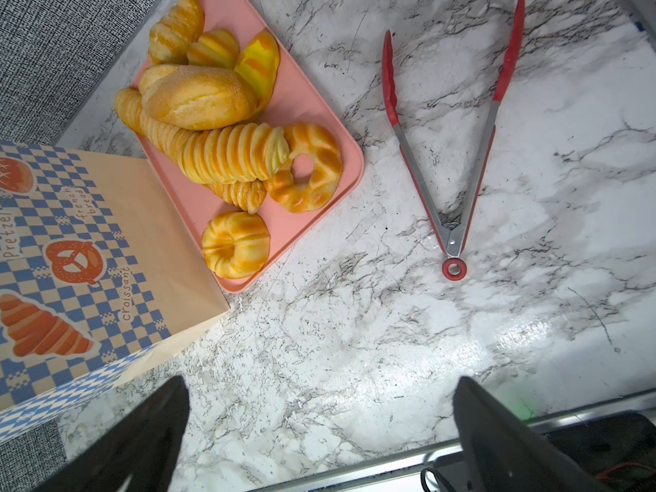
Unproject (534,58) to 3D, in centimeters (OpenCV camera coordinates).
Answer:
(19.8, -16.8, 26.2)

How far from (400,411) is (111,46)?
736 millimetres

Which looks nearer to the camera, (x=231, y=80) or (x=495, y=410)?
(x=495, y=410)

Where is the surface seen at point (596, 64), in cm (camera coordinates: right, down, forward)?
(24.1, -15.2, 24.6)

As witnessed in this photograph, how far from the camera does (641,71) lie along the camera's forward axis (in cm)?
23.6

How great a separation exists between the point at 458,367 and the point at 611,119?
0.261 metres

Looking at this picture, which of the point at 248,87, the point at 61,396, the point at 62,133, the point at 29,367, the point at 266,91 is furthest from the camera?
the point at 62,133

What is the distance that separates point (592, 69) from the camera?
0.813 feet

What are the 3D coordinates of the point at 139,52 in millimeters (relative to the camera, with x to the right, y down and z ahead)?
(-323, -311, 455)

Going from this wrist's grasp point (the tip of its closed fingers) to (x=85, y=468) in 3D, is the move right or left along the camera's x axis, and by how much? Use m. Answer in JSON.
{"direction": "left", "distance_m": 0.049}

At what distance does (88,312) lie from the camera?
26.6cm

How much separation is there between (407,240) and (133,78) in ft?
1.734

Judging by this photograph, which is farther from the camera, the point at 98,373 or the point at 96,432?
the point at 96,432

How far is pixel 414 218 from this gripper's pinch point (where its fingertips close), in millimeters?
251

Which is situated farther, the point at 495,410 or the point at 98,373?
the point at 98,373

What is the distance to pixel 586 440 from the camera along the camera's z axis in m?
0.267

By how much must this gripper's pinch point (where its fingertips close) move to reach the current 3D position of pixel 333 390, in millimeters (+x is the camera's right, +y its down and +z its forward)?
(11, 127, 265)

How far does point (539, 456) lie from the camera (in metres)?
0.064

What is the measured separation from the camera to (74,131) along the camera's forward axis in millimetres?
533

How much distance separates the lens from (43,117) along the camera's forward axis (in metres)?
0.545

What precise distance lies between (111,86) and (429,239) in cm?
60.1

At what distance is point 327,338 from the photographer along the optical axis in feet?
1.180

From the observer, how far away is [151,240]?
368mm

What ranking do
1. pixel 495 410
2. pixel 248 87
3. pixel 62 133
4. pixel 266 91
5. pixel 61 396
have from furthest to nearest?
pixel 62 133
pixel 266 91
pixel 248 87
pixel 61 396
pixel 495 410

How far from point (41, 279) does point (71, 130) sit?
45.2cm

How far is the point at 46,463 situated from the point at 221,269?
0.703 meters

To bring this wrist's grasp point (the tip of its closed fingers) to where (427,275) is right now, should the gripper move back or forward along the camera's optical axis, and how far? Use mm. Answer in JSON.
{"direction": "forward", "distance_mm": 215}
